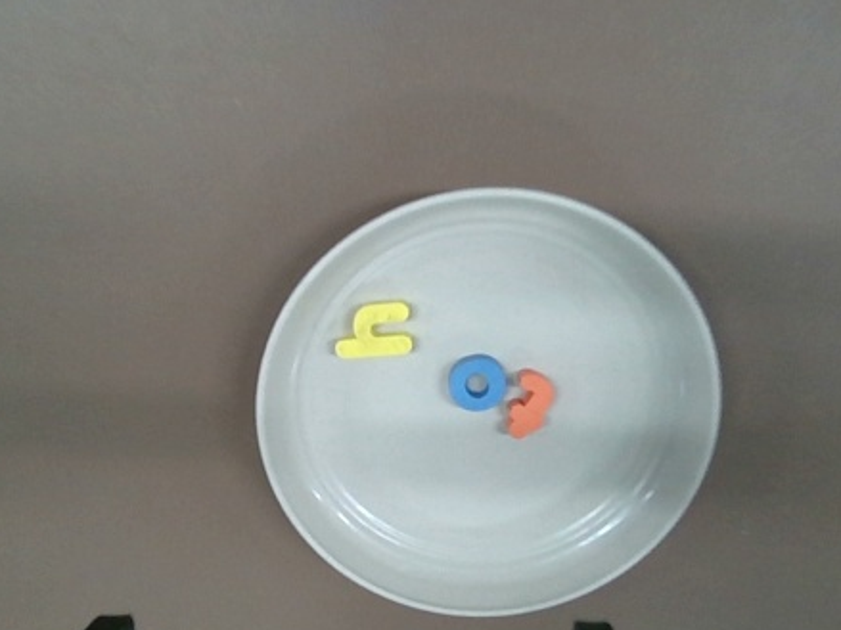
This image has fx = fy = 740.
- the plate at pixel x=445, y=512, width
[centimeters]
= 19.7
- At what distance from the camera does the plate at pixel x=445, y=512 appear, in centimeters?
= 35.4
